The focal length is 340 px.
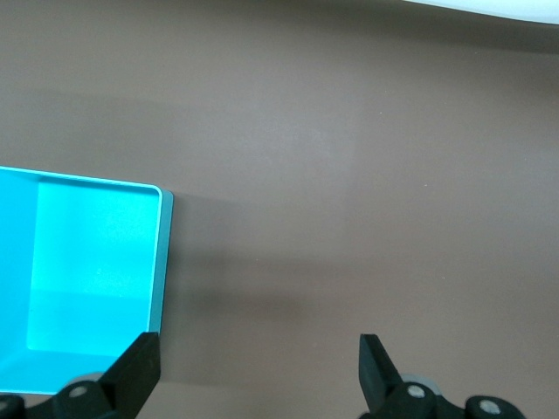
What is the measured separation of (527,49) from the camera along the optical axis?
23.07 inches

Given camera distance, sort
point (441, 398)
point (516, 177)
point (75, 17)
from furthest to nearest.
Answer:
point (516, 177) > point (75, 17) > point (441, 398)

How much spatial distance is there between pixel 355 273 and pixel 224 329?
25.3cm

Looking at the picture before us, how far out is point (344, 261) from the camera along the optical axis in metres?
0.601

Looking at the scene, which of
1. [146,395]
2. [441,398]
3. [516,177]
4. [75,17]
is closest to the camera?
[441,398]

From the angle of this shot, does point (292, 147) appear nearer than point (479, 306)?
Yes

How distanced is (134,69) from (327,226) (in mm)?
416

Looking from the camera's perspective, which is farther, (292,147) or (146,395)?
(292,147)

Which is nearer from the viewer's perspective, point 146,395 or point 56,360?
point 146,395

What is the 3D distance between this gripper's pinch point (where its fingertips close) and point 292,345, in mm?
480

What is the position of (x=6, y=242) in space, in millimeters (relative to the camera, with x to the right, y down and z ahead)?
(-412, 43, 501)

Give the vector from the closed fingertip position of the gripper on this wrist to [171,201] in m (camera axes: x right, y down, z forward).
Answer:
(-0.170, -0.082, 0.386)

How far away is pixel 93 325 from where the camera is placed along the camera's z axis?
57.7 cm

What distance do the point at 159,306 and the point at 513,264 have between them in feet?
2.081

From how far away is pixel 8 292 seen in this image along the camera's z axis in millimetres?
517

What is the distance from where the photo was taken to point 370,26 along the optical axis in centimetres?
56.8

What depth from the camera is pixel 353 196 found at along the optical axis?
23.31 inches

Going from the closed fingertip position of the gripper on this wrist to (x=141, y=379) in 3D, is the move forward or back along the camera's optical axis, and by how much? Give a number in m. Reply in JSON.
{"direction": "back", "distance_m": 0.032}

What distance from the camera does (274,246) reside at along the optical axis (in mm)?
592

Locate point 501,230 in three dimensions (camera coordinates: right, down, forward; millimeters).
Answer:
(401, 32, 613)

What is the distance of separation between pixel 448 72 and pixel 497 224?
0.286 meters

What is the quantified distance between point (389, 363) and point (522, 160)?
64.1cm

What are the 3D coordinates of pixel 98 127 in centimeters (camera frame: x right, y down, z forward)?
(-30.5, -14.3, 55.8)

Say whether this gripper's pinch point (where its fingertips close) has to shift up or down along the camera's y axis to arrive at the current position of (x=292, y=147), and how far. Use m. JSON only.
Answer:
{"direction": "up", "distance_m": 0.175}

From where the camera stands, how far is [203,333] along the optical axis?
1.964 ft

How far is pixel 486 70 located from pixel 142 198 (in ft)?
2.077

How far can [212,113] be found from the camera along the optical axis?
0.566 meters
